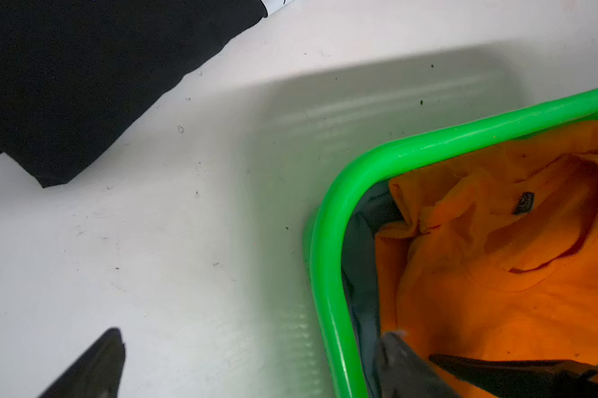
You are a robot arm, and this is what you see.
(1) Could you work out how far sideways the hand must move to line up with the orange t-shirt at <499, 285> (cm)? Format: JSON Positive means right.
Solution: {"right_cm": 17.9}
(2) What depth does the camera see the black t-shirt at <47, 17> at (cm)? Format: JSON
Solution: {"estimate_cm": 20.0}
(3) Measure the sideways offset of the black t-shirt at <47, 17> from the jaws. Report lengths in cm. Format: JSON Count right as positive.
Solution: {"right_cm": -13.8}
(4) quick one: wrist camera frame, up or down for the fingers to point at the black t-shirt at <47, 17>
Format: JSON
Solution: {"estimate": "up"}
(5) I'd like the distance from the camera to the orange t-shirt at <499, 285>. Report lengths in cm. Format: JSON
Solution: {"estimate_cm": 22.1}
